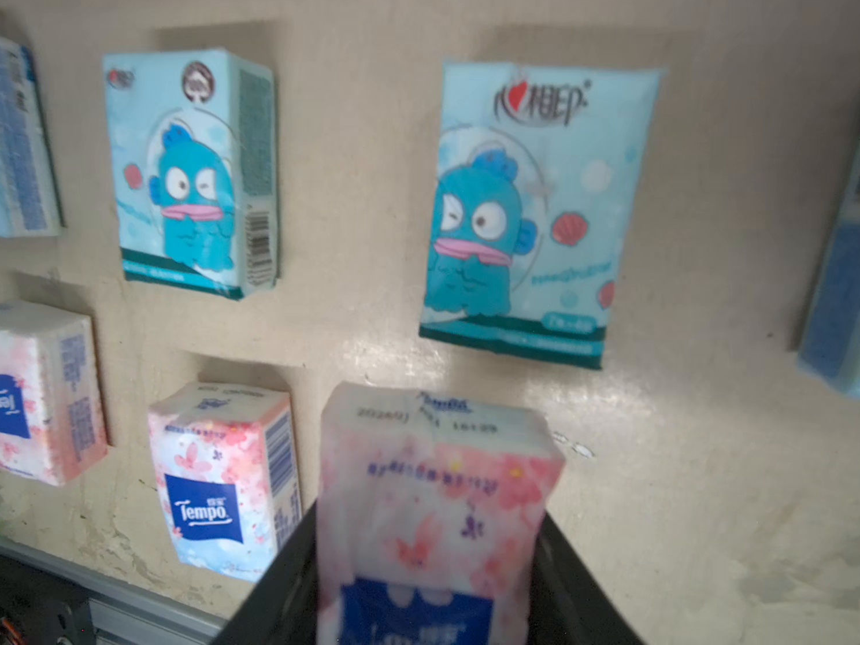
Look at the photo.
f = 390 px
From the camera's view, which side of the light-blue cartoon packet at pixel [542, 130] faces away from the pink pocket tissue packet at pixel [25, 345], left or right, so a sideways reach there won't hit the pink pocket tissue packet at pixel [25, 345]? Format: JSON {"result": "right"}
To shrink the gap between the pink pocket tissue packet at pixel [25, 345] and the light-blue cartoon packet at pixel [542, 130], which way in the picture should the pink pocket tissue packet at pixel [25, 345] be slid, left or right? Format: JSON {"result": "right"}
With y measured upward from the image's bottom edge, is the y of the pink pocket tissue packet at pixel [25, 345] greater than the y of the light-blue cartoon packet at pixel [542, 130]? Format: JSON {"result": "no"}
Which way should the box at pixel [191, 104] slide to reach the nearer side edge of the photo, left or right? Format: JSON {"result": "left"}
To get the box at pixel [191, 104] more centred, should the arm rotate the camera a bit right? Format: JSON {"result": "no"}
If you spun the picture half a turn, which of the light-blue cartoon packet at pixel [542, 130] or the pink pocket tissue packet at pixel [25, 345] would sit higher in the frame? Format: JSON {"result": "the pink pocket tissue packet"}
